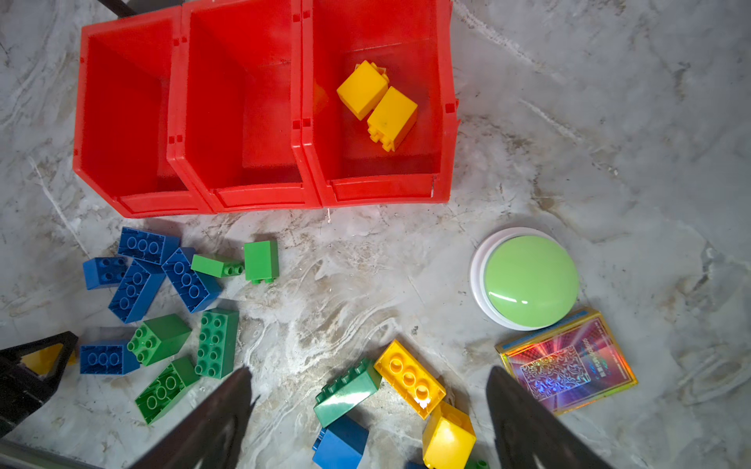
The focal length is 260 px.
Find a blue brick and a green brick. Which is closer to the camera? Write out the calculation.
Blue brick: pixel (129, 305), depth ≈ 30.6 cm
Green brick: pixel (358, 383), depth ≈ 24.1 cm
Comparison: 24.1 < 30.6
Closer: green brick
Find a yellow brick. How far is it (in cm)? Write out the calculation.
Position in the image: (363, 88)
Edge pixels: (348, 107), (380, 68)
Size in pixels = sqrt((380 - 348)^2 + (107 - 68)^2) = 50 px
Real size ≈ 4.6 cm
Distance = focal length * real size / size in pixels = 260 * 4.6 / 50 = 23.9 cm
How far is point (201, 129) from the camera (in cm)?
25.1
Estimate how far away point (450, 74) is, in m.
0.195
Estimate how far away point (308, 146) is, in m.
0.212
